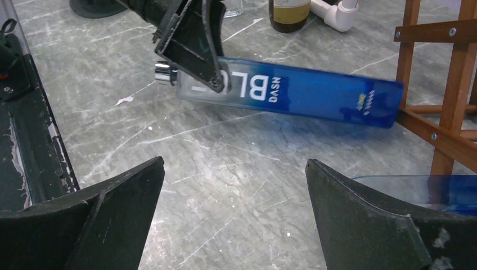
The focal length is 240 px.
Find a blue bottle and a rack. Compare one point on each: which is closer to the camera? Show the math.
Blue bottle: pixel (269, 87), depth ≈ 29.6 cm
Rack: pixel (451, 140), depth ≈ 23.4 cm
Compare the depths: 23.4 < 29.6
Closer: rack
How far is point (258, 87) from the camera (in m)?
0.30
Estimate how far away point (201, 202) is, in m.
0.34
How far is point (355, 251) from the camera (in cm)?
8.3
